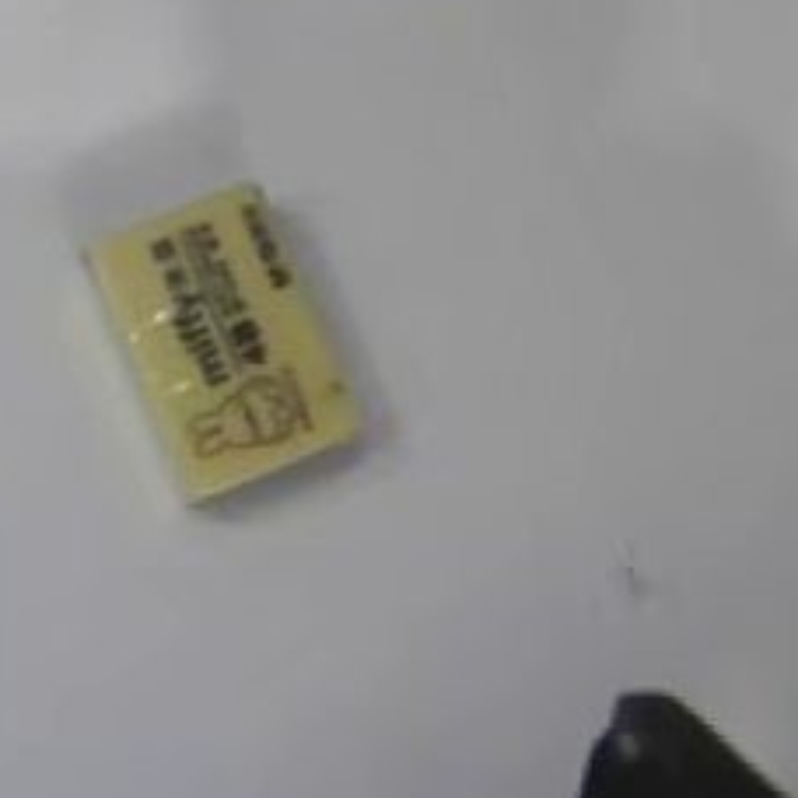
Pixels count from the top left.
The yellow eraser at pixel (229, 344) has a width of 1 inch.
The yellow eraser at pixel (229, 344) has a depth from the camera of 8 inches.
